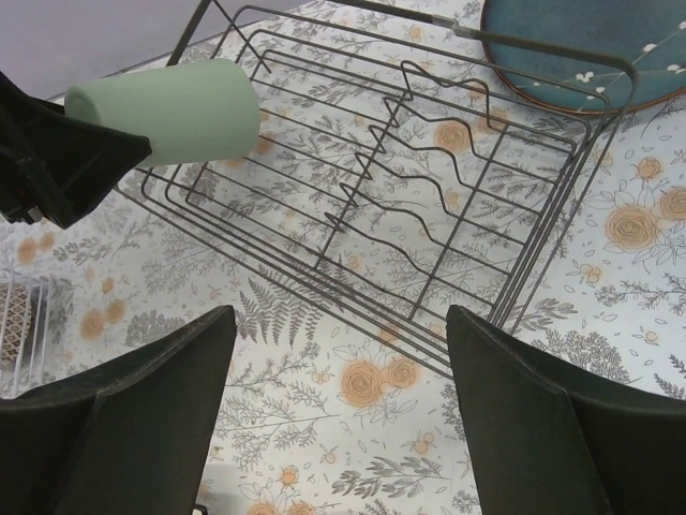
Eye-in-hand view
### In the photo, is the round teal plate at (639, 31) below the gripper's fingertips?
no

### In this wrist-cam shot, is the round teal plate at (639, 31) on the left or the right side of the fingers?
right

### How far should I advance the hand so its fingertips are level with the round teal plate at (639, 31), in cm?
approximately 32.7 cm

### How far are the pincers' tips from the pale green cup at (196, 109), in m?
approximately 0.252 m

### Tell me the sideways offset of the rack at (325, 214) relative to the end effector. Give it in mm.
19 mm to the left

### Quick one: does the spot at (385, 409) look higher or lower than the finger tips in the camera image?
lower

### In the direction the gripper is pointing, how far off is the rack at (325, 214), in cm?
approximately 25.1 cm

